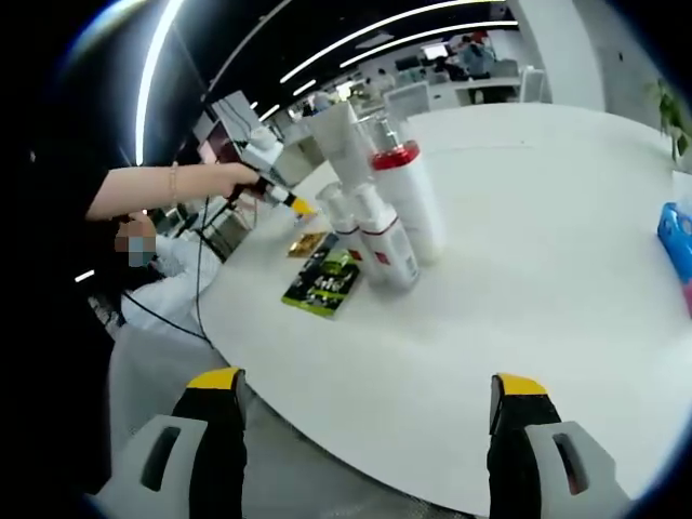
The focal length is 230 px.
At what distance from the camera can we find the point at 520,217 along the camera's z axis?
231 mm

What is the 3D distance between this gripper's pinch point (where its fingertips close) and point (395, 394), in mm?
65

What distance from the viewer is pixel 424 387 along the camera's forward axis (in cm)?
16.1

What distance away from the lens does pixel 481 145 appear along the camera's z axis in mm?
411

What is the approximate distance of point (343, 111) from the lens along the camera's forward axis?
0.162 meters

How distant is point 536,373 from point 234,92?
18.404 feet

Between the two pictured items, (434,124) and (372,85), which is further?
(372,85)

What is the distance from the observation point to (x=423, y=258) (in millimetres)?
242

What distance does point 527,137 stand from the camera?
365mm

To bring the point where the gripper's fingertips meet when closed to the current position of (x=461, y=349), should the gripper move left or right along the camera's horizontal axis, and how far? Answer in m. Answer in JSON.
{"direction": "right", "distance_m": 0.073}

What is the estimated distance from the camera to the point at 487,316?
177 mm

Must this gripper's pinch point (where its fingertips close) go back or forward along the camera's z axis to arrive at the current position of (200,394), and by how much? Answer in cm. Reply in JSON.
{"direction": "back", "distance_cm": 6.1}

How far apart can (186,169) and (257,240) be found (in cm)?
30.0

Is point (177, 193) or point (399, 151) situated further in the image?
point (177, 193)

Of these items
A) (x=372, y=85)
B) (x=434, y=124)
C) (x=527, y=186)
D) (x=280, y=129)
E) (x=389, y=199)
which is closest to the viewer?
(x=389, y=199)

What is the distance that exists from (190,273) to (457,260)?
2.020 feet

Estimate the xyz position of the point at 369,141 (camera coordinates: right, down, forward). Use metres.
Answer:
(0.008, -0.111, 0.177)

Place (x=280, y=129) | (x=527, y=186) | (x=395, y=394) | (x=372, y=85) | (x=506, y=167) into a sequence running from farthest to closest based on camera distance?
(x=280, y=129) > (x=372, y=85) > (x=506, y=167) > (x=527, y=186) > (x=395, y=394)

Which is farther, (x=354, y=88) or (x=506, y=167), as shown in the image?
(x=354, y=88)

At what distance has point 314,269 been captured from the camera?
1.102 ft

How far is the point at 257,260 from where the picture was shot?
471mm

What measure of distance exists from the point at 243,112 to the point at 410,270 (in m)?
5.193

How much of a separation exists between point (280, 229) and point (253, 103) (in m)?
5.170

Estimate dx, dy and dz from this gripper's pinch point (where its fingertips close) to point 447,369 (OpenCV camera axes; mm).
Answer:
(60, 27, 35)

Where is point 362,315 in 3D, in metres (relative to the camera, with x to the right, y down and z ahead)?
(0.003, 0.051, 0.242)

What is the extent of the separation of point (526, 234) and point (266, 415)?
364 millimetres

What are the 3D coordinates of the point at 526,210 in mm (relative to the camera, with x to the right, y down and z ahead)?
(218, -76, 234)
